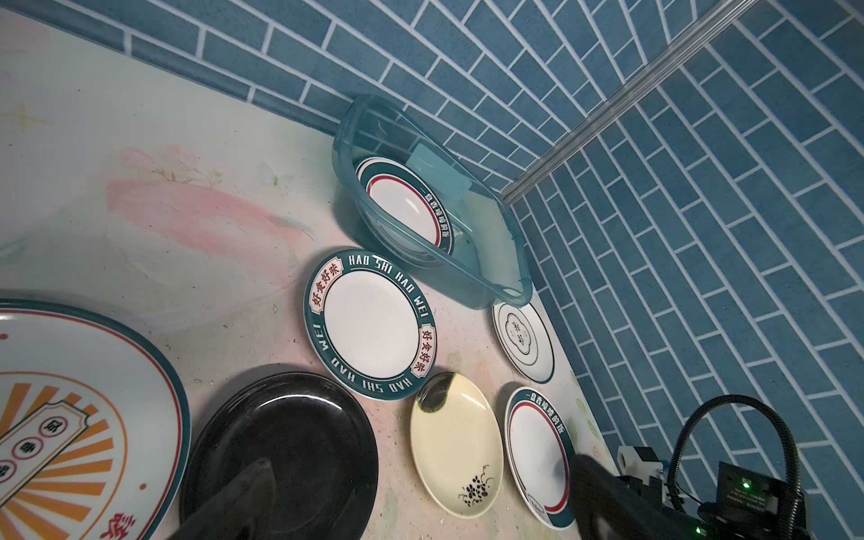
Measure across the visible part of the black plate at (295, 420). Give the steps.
True span ≈ 14.8 cm
Edges: (199, 437), (377, 472)
Span in pixels = √((377 - 199)² + (472 - 437)²) = 181 px
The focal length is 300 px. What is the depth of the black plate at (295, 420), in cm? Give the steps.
Distance from the camera = focal length × true span / span in pixels = 300 × 14.8 / 181 = 24.5 cm
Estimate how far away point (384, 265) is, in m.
0.412
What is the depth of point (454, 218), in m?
0.612
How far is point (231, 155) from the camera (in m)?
0.353
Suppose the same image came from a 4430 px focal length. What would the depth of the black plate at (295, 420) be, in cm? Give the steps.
Distance from the camera = focal length × true span / span in pixels = 4430 × 14.8 / 181 = 362.2 cm
